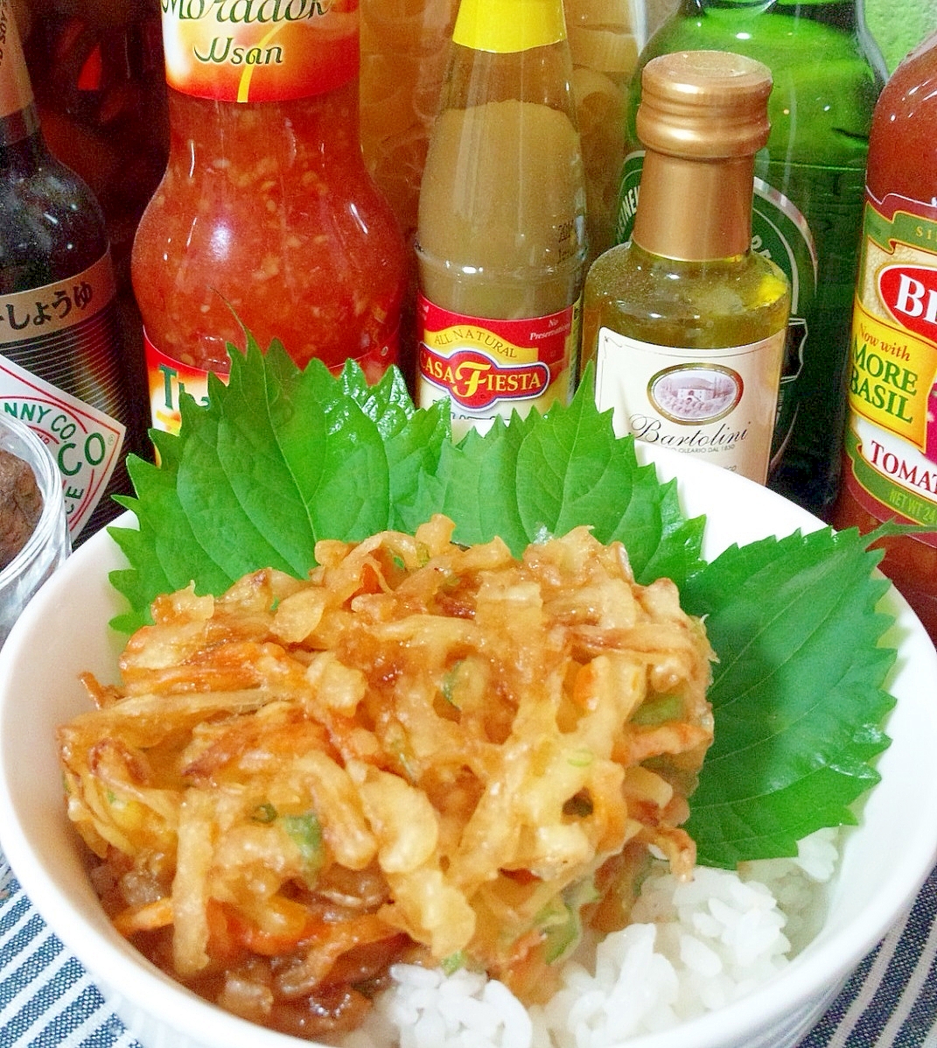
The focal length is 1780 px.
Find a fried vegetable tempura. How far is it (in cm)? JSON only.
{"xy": [389, 768], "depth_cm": 30.9}
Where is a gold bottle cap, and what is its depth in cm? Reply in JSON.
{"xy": [703, 105], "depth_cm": 37.6}
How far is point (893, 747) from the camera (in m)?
0.34
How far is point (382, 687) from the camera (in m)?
0.32
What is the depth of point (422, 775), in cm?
30.7
